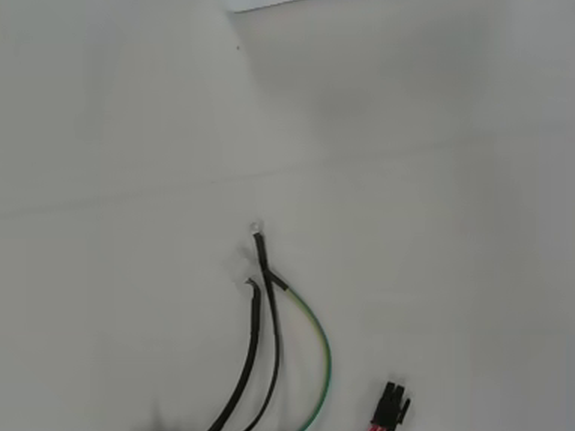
A ruler laid along the small black plug near (392, 407) would read about 0.025 metres.
Width-wise, the small black plug near (392, 407) comes in at 0.016 metres.
